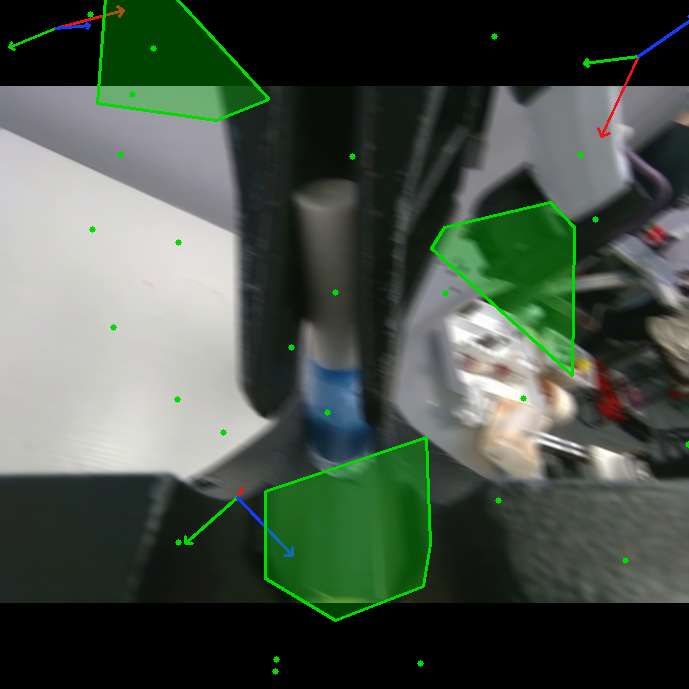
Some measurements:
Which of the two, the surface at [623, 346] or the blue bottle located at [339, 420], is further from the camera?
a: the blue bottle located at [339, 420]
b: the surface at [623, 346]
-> b
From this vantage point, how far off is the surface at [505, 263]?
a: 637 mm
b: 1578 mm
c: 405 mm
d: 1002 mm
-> c
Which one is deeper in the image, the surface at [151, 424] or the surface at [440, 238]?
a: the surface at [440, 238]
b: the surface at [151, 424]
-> b
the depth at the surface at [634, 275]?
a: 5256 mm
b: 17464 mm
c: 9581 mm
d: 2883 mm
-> d
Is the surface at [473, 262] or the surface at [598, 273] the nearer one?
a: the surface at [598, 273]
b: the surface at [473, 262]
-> b
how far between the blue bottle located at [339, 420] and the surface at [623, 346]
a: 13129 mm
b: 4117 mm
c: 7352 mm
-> b
